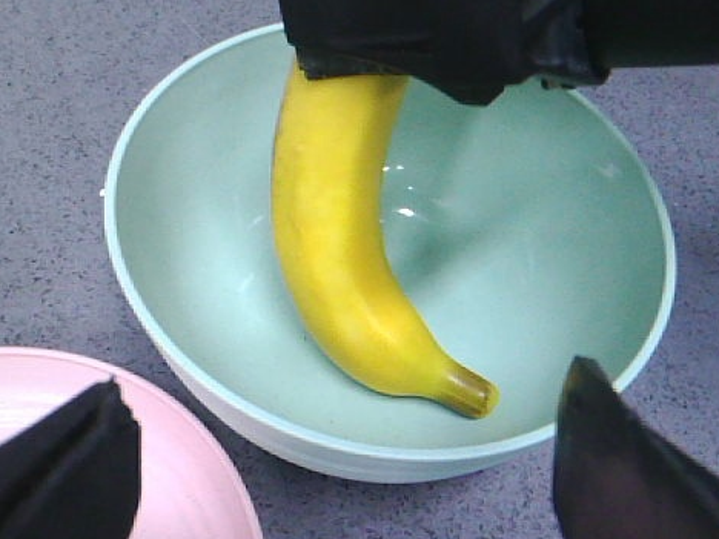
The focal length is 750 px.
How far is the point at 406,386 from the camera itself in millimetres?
285

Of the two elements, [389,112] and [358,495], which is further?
[358,495]

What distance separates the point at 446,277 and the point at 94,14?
27.4 centimetres

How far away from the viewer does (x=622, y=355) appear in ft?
0.790

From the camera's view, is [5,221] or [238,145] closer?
[238,145]

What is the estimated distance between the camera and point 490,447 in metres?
0.207

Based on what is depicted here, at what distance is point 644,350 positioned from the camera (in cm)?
23.3

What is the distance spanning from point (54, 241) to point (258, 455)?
14.2 centimetres

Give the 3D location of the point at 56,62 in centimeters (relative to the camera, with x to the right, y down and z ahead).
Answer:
(-16.9, -11.6, 42.6)

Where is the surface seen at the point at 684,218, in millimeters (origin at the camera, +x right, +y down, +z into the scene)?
(177, -28, 409)

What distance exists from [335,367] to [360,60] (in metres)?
0.137

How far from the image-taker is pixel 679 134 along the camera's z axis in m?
0.453

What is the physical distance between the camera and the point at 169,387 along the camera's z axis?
313mm

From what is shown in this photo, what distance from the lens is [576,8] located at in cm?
17.5

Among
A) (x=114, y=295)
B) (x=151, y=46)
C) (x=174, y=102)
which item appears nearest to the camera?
(x=174, y=102)

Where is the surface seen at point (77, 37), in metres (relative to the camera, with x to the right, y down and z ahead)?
(-0.163, -0.134, 0.441)

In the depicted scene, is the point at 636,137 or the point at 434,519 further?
the point at 636,137

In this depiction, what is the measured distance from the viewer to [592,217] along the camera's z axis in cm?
29.9

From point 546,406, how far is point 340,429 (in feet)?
0.252

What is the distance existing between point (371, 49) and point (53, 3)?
0.324 metres

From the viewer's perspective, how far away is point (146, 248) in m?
0.267

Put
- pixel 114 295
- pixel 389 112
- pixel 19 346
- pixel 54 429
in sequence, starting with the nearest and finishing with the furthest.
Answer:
pixel 54 429 < pixel 389 112 < pixel 19 346 < pixel 114 295

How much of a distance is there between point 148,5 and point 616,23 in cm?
35.8
